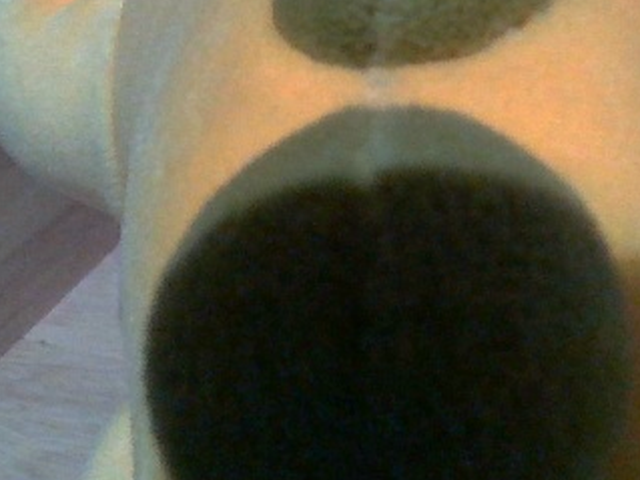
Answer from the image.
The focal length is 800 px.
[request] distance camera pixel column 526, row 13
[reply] Approximately 6.6 cm
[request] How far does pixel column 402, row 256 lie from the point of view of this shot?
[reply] Approximately 6.6 cm
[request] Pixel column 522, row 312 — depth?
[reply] Approximately 6.6 cm
